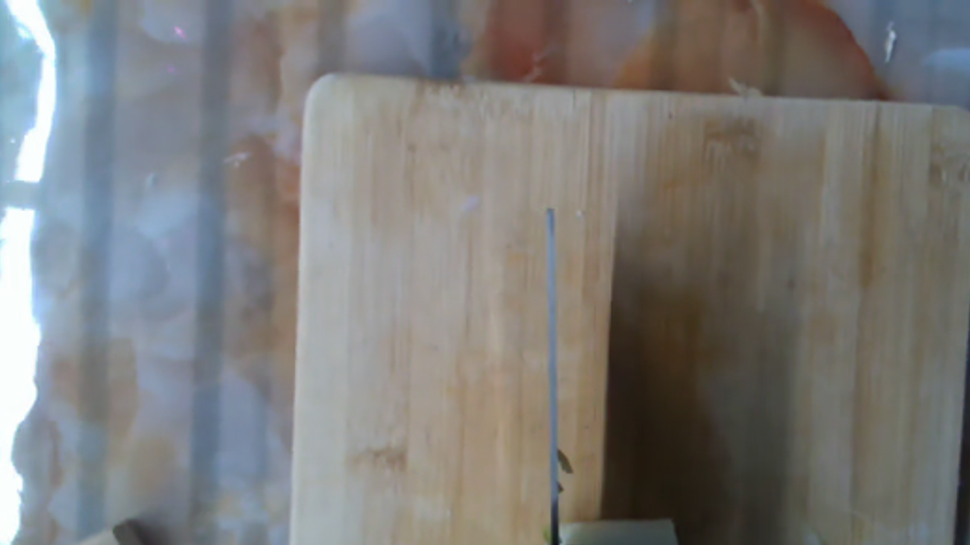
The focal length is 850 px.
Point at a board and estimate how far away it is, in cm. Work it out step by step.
Location: (790, 339)
Edges: (297, 352), (961, 394)
Apparent size = √((961 - 297)² + (394 - 352)²) = 665 px
Physical size ≈ 23.4 cm
Depth = focal length · physical size / apparent size = 850 · 23.4 / 665 = 29.9 cm
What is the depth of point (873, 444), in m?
0.304
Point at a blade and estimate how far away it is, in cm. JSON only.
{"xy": [553, 376], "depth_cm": 28.4}
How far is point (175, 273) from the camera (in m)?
0.306
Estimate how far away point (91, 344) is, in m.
0.305
